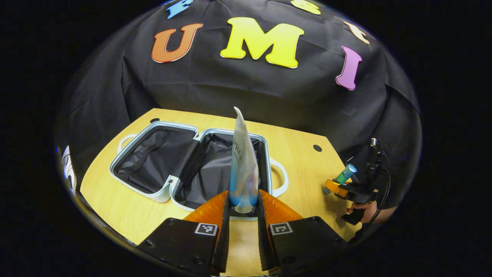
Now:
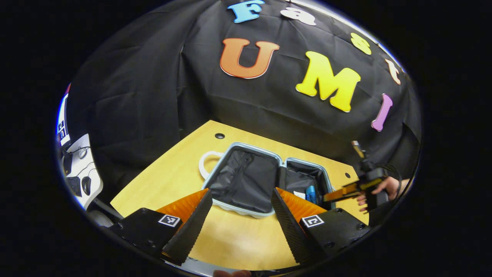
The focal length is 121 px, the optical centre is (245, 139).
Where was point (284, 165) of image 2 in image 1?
[198, 138]
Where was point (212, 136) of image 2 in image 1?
[147, 122]
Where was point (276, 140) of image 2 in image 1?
[215, 115]
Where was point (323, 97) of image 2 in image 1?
[255, 57]
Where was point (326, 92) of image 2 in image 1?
[257, 51]
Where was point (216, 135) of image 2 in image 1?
[151, 121]
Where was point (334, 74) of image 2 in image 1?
[265, 32]
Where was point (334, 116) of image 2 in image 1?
[278, 75]
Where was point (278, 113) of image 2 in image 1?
[207, 85]
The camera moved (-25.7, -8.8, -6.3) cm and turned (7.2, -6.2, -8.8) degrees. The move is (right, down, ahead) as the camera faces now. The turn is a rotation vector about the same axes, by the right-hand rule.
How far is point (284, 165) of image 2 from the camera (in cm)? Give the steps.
In image 1: (198, 138)
Lens distortion: too large to triangulate
Depth ≈ 44.5 cm
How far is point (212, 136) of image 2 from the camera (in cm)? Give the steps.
In image 1: (147, 122)
Lens distortion: too large to triangulate
Depth ≈ 60.5 cm
